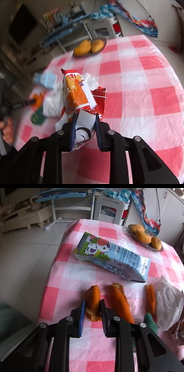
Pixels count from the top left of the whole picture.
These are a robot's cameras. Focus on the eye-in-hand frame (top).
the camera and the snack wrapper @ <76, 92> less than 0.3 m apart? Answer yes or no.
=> yes
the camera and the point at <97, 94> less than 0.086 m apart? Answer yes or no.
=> no
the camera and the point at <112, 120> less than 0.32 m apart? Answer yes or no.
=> yes
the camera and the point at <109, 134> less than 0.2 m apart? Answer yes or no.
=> yes
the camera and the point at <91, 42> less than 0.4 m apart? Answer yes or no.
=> yes
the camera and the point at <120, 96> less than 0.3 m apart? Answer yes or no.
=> yes
